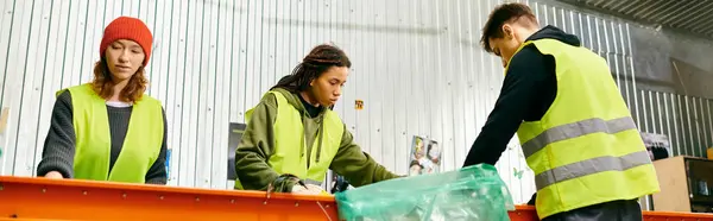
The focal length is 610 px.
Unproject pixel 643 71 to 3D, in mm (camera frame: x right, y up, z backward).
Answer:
(2553, 344, -5391)

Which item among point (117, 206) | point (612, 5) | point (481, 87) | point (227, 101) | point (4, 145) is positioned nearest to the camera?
point (117, 206)

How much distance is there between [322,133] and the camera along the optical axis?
220cm

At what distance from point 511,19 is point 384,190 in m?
0.88

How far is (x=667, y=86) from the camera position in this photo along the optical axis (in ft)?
18.2

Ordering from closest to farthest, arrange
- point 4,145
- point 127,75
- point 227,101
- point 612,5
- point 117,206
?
point 117,206 → point 127,75 → point 4,145 → point 227,101 → point 612,5

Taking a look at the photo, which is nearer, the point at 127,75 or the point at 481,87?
the point at 127,75

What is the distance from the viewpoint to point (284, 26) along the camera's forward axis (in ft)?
12.6

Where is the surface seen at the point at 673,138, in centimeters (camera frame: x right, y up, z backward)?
(279, -25, -534)

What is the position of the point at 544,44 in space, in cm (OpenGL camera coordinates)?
(53, 18, -169)

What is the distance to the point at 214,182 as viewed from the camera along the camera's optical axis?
339 centimetres

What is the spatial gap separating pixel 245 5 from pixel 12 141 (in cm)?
150

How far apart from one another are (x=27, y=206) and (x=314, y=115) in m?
1.12

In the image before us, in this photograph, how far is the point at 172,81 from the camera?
3.41 meters

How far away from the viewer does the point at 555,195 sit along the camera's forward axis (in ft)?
5.18

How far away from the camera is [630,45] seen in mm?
5441

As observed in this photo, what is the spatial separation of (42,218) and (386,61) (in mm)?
3088

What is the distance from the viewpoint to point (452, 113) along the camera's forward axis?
4.30m

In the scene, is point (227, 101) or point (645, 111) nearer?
point (227, 101)

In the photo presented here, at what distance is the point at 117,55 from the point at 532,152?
134 centimetres

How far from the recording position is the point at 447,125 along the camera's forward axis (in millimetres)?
4238

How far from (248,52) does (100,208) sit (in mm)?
2460

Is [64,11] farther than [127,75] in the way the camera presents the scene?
Yes
